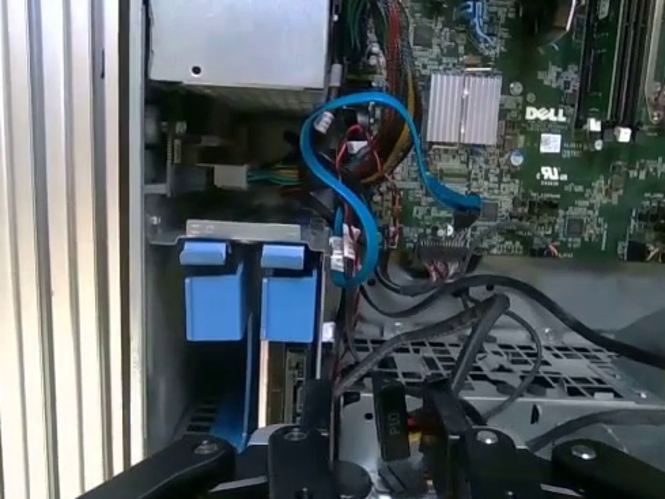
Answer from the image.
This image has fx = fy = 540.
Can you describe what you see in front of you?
I see the inside of an open Dell computer, with a green circuit board, a silver metal box, blue plastic parts and many cables, and black gripper parts along the bottom edge.
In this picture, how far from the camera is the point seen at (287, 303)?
21.2 cm.
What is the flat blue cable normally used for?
Carrying data between computer parts
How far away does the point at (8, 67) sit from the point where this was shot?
33.7 cm.
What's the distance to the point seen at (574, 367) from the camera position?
33.0 cm.
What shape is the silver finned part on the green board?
Roughly square
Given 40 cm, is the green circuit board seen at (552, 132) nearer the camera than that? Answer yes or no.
Yes.
